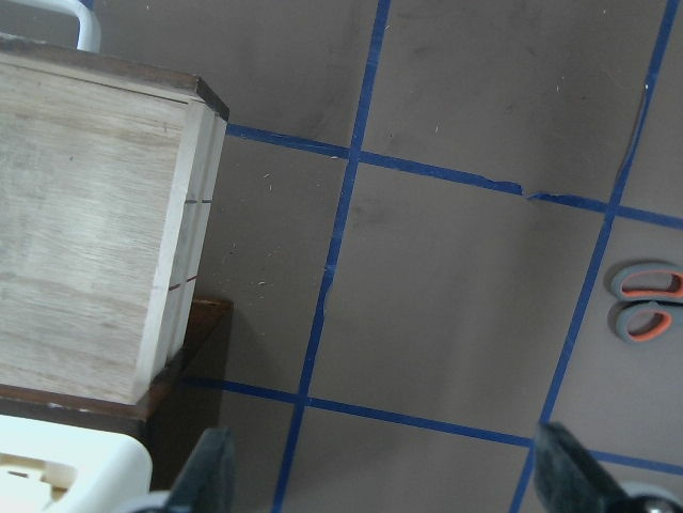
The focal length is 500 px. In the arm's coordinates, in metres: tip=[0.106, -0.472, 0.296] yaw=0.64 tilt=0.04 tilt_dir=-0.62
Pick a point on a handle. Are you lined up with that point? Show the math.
Handle: at (653, 271)
Where the gripper would land: (355, 275)
Offset right in the image ~ 0.279 m
Offset up in the image ~ -0.003 m
Image right, in the arm's axes = (cos(yaw), sin(yaw)) = (cos(0.64), sin(0.64)) = (0.802, 0.597)
Image up, in the arm's axes = (-sin(yaw), cos(yaw)) = (-0.597, 0.802)
Move = offset right * image right + offset up * image up = 0.279 * (0.802, 0.597) + (-0.003) * (-0.597, 0.802) = (0.226, 0.164) m
Goal = tip + move = (0.106, -0.472) + (0.226, 0.164) = (0.332, -0.308) m
Length of the move = sqrt(0.226**2 + 0.164**2) = 0.279 m
Lined up (within 0.02 m)? 0.279 >= 0.02, so no
